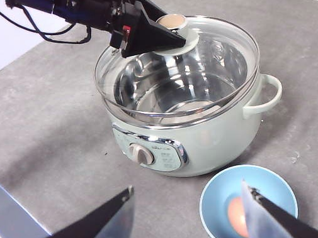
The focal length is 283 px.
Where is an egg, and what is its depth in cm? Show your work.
Location: (237, 217)
Opposite edges: (233, 198), (239, 235)
Size in pixels = √((239 - 233)² + (235 - 198)²) = 37 px
Real size ≈ 4.8 cm
Distance from the camera = focal length × real size / size in pixels = 283 × 4.8 / 37 = 36.7 cm
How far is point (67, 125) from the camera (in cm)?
58.4
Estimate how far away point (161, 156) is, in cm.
38.3
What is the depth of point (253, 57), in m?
0.406
